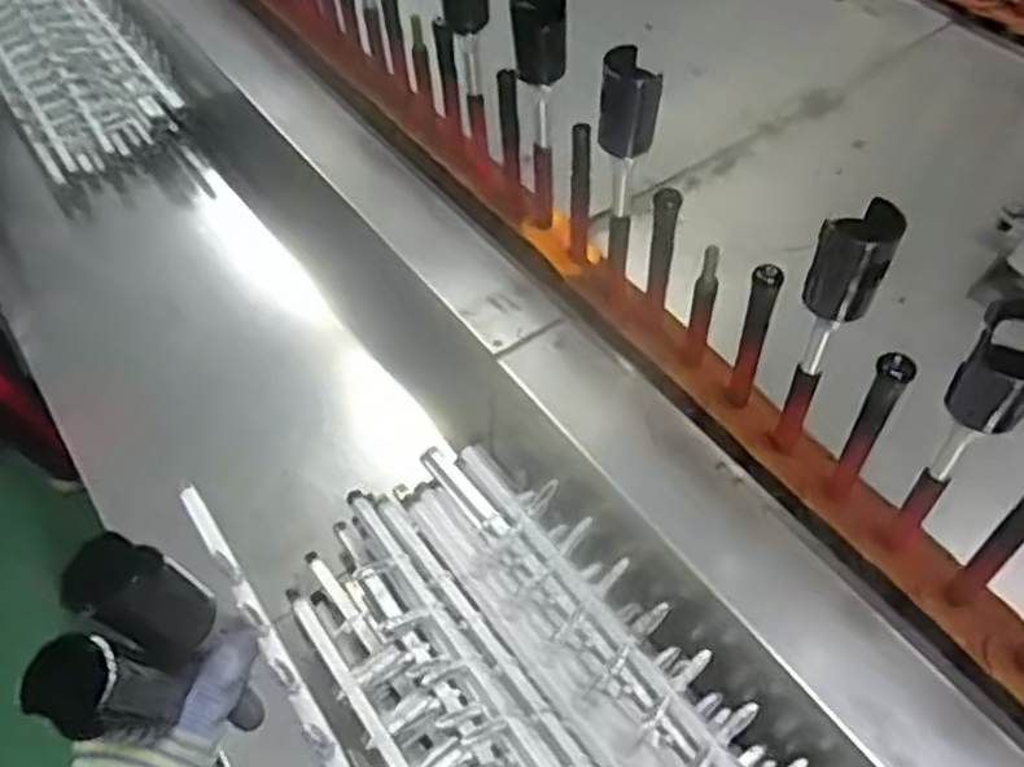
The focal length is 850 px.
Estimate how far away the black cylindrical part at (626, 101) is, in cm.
60.9
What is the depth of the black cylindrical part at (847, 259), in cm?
50.7
